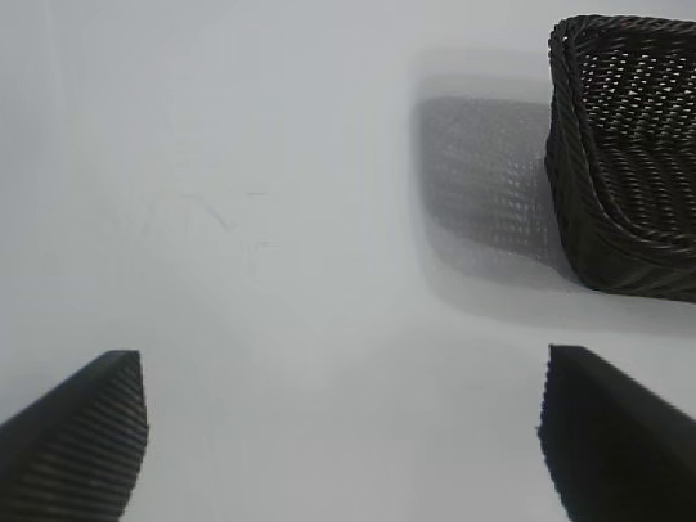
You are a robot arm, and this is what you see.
From where the picture was taken, point (x=250, y=322) is about 15.4 in away.
Measured from the camera, point (x=37, y=226) is 16.3 in away.
The camera sees the basket at (x=651, y=152) at a depth of 20.0 in.
The camera depth at point (x=535, y=459) is 14.2 in.
The straight-line distance between point (x=535, y=459) and the basket at (x=651, y=152) is 10.8 in.
From where the picture was taken, point (x=185, y=503) is about 12.9 in away.
Point (x=317, y=342) has a depth from the camera of 15.3 in.
The distance between the lens and point (x=207, y=428) is 13.8 in.
